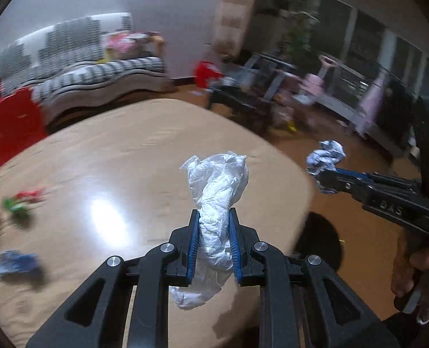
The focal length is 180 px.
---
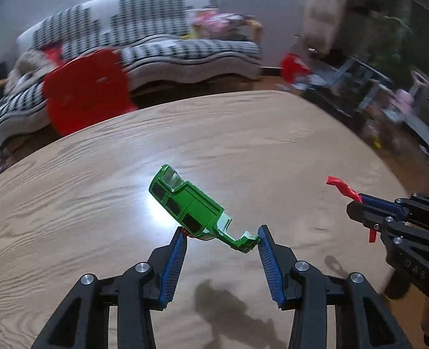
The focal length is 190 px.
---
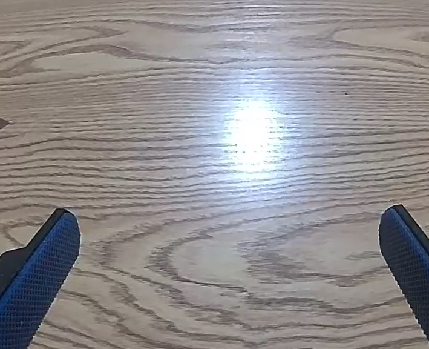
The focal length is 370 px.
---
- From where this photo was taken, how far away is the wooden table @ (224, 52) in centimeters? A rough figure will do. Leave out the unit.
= 27
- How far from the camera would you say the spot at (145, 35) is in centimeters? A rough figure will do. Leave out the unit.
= 28
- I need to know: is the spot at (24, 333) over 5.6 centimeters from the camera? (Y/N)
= Y
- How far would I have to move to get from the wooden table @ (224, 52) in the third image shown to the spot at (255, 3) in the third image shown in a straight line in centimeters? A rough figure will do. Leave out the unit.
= 7
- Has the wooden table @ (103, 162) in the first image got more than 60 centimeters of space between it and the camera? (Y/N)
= N
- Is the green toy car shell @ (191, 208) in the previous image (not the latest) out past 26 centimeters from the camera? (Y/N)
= N
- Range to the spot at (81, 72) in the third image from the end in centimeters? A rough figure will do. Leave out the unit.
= 66
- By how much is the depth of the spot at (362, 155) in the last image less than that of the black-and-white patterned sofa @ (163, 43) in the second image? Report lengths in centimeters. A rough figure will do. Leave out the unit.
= 65
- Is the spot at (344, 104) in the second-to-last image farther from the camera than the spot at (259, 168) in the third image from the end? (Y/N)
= Y
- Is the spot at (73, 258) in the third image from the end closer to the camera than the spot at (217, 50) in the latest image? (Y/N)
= Y
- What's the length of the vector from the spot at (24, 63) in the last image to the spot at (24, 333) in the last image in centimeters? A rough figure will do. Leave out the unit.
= 25
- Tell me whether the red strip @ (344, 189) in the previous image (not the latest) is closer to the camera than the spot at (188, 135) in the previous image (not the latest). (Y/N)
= Y
